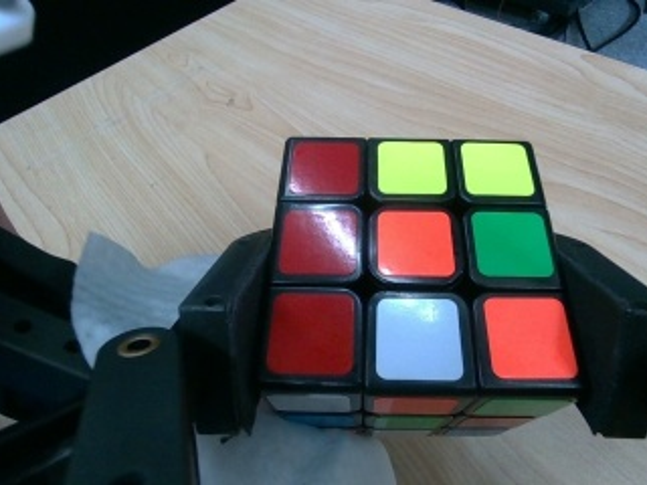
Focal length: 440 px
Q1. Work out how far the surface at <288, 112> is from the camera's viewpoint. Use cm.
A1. 31.7 cm

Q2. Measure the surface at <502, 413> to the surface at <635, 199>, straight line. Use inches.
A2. 8.1 in

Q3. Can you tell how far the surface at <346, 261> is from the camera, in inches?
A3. 3.0 in

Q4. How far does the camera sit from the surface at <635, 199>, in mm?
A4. 218 mm

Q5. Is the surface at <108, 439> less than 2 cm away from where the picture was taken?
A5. no

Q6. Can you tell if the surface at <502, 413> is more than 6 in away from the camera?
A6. no

